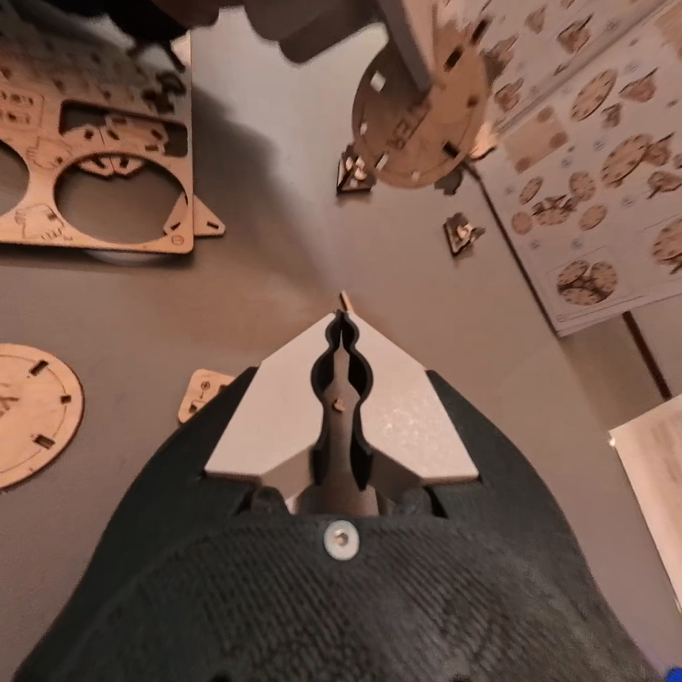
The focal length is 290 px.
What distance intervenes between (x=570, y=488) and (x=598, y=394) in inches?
3.70

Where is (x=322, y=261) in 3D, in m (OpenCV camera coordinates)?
(-0.011, -0.051, 0.184)

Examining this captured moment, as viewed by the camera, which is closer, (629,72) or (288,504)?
(288,504)

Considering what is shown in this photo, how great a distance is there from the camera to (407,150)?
124 mm

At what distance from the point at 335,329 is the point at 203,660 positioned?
0.323 feet

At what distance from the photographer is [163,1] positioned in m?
0.127

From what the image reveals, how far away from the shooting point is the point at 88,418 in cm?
12.1

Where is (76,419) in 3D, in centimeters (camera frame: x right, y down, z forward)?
(-10.5, 3.1, 11.7)

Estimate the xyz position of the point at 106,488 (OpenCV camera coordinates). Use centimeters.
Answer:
(-9.3, 5.8, 11.7)

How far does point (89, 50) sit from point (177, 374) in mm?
182

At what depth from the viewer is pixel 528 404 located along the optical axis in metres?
0.217

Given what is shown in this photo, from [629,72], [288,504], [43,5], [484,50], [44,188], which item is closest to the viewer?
[288,504]

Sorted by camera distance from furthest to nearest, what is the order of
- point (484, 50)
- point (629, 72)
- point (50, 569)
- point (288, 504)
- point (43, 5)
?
point (484, 50) > point (629, 72) > point (43, 5) > point (50, 569) > point (288, 504)

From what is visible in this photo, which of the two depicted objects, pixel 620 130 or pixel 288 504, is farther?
pixel 620 130

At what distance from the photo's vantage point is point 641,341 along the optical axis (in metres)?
0.304

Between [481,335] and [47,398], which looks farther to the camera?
[481,335]

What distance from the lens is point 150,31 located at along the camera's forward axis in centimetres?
14.2

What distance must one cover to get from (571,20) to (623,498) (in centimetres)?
36.7

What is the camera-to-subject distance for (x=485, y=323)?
22.4 cm

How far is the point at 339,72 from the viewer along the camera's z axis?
0.236 m

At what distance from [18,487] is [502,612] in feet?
0.512

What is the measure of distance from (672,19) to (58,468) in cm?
41.3

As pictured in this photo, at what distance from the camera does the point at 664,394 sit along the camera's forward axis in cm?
29.2
